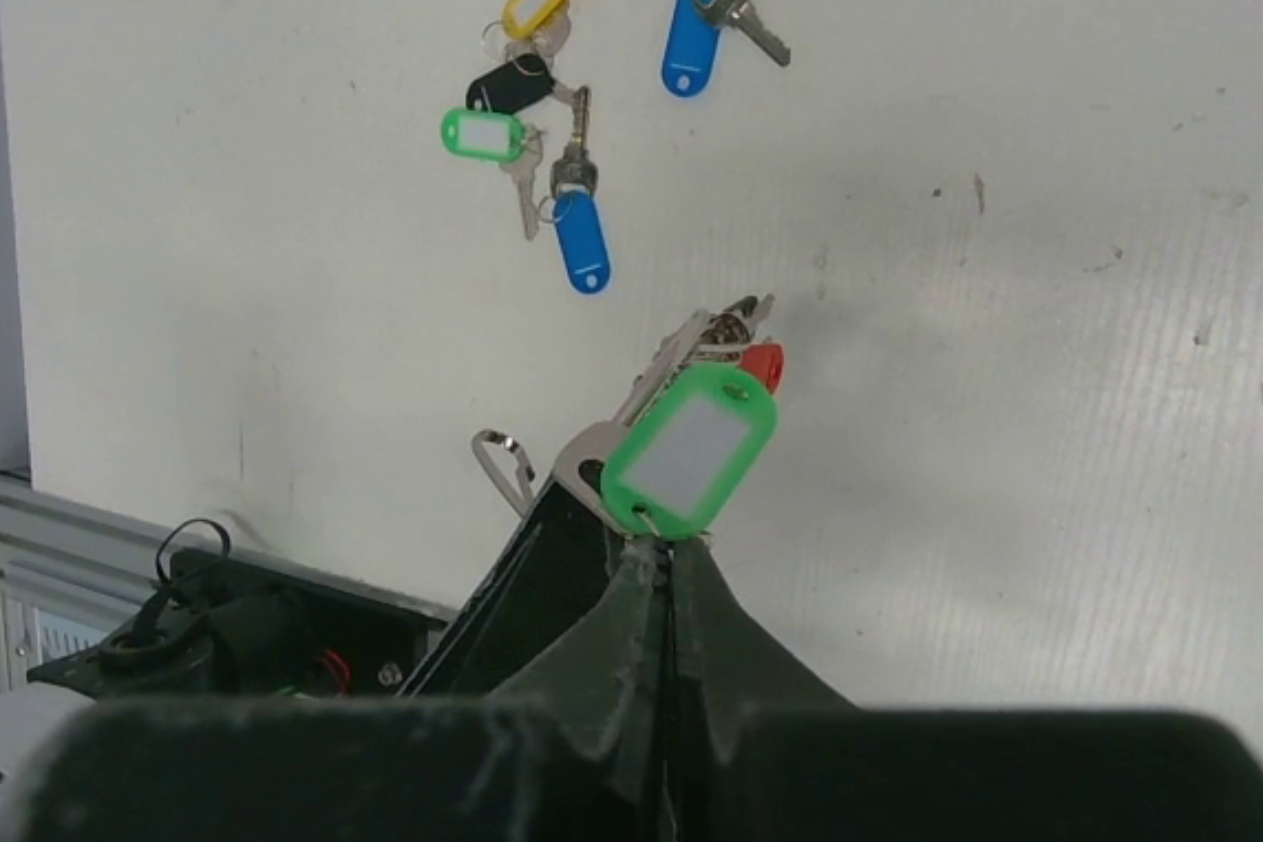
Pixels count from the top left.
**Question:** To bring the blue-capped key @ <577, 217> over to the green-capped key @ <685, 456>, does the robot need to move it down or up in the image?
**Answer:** down

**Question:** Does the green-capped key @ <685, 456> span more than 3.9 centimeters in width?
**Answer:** no

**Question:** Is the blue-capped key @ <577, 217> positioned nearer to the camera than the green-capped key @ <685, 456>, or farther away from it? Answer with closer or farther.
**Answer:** farther

